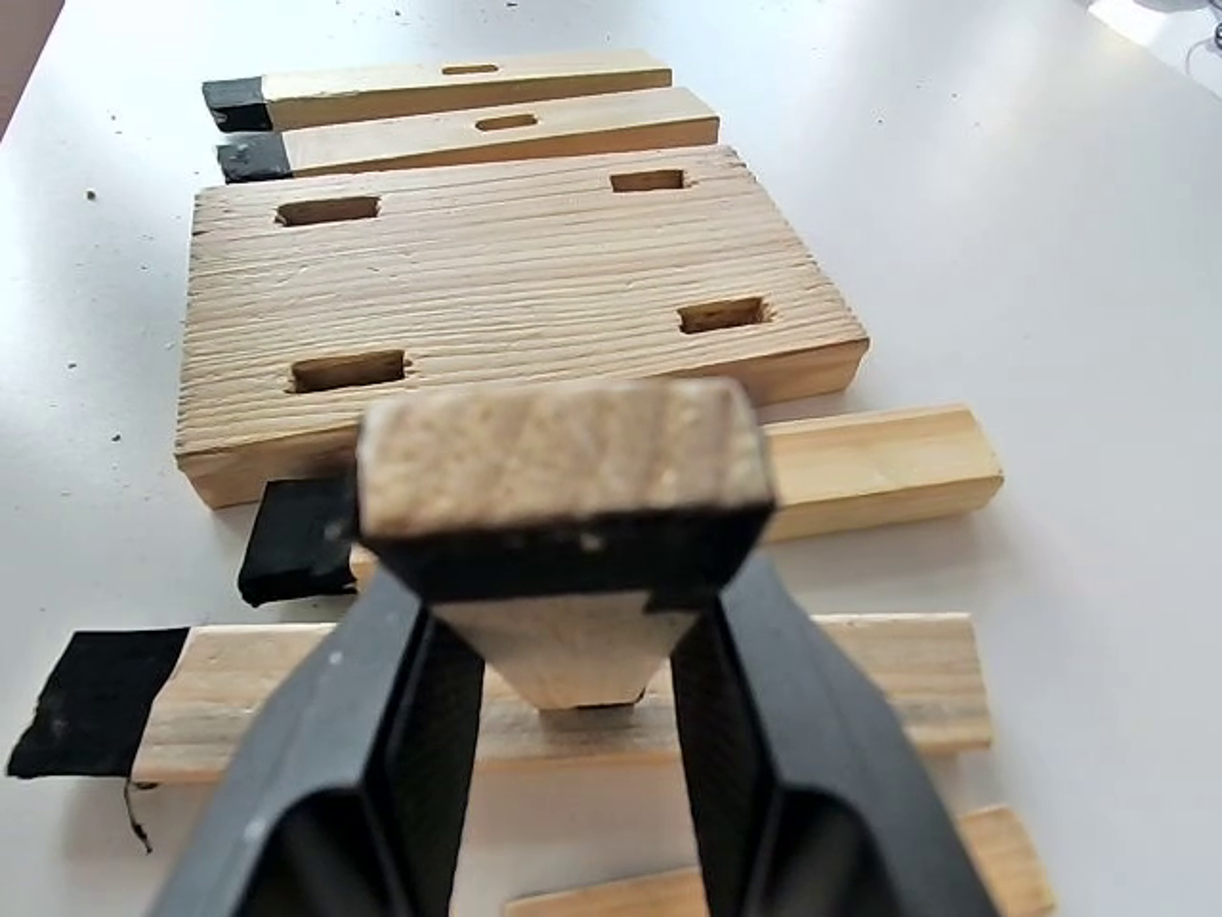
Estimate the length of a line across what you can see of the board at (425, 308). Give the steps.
Actual size ~ 22.3 cm
Edges: (184, 354), (797, 238)
Size in the image = sqrt((797 - 184)**2 + (354 - 238)**2) = 624 px
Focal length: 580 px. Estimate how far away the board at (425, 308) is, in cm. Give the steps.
Distance from the camera = focal length * actual size / size in the image = 580 * 22.3 / 624 = 20.7 cm
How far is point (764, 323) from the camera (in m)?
0.21
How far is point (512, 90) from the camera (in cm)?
29.4
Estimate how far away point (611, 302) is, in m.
0.21
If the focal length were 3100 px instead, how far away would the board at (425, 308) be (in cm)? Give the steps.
Distance from the camera = focal length * actual size / size in the image = 3100 * 22.3 / 624 = 110.8 cm
